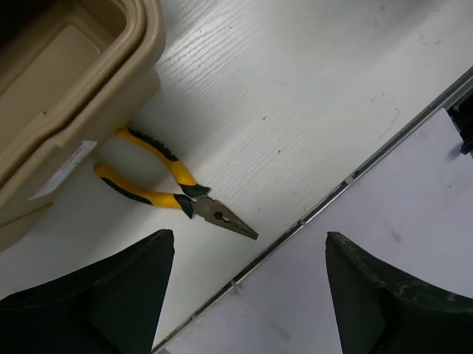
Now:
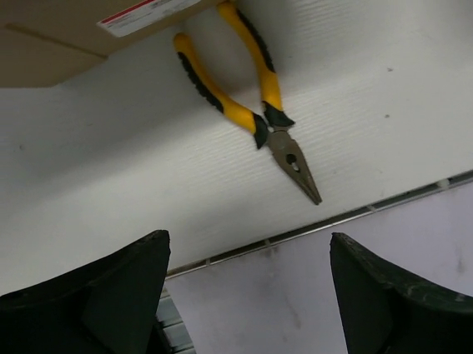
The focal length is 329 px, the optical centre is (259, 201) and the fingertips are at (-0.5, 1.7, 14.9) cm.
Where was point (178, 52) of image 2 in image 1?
[100, 177]
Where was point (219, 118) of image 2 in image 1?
[151, 209]
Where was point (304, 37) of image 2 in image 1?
[188, 123]
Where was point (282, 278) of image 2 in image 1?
[257, 306]
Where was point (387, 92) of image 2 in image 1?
[270, 134]
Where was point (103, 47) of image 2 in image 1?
[44, 201]
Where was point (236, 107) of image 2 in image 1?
[160, 196]
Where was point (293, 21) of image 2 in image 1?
[174, 115]
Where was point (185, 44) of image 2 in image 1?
[103, 170]
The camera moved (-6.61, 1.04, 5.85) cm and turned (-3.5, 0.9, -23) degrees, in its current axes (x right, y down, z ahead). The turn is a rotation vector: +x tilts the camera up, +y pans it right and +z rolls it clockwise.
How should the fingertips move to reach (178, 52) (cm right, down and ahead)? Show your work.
In image 1: (100, 177)
Lens distortion: small
With the camera's turn undone = (100, 177) rotated by (3.5, -0.9, 23) degrees = (118, 94)
Disparity in x = 118 - 178 = -60 px
Pixels from centre = 118 - 259 = -141 px
Depth = (focal length × move right - pixels from centre × move ahead) / disparity = (329 × (-6.61) - (-141) × 5.85) / (-60) = (-2174.69 - (-824.85)) / (-60) = -1349.84 / (-60) = 22.5 cm
Right of the camera ≈ -5.7 cm
Down from the camera ≈ -10.3 cm
Offset = (right, down, depth) - fingertips = (-5.7, -10.3, 22.5) - (-0.5, 1.7, 14.9) = (-5.2, -12.0, 7.6) cm
If I closed now, would that point be between the fingertips? no
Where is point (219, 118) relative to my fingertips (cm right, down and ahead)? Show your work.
In image 1: (151, 209)
Lens distortion: small
With the camera's turn undone = (151, 209) rotated by (3.5, -0.9, 23) degrees = (154, 145)
Disparity in x = 154 - 219 = -65 px
Pixels from centre = 154 - 259 = -105 px
Depth = (focal length × move right - pixels from centre × move ahead) / disparity = (329 × (-6.61) - (-105) × 5.85) / (-65) = (-2174.69 - (-614.25)) / (-65) = -1560.44 / (-65) = 24.0 cm
Right of the camera = (x - centre x) × depth / focal length = (219 - 259) × 24.0 / 329 = -2.9 cm
Down from the camera = (y - centre y) × depth / focal length = (118 - 201) × 24.0 / 329 = -6.1 cm
Offset = (right, down, depth) - fingertips = (-2.9, -6.1, 24.0) - (-0.5, 1.7, 14.9) = (-2.4, -7.8, 9.1) cm
If I closed now, would that point be between the fingertips? no
